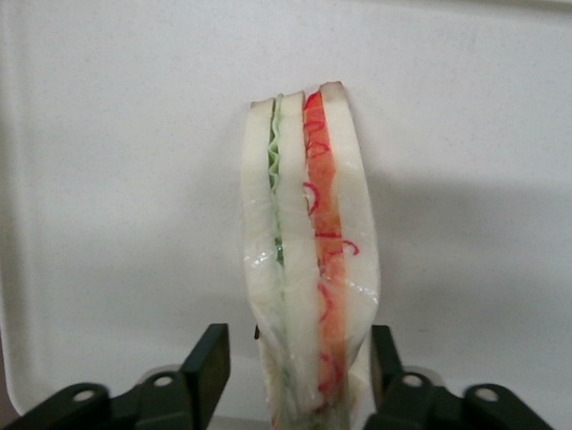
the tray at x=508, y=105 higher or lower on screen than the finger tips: higher
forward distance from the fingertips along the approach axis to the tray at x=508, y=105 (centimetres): 4.9
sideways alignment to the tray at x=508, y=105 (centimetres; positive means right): 9.9
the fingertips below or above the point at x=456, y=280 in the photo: below
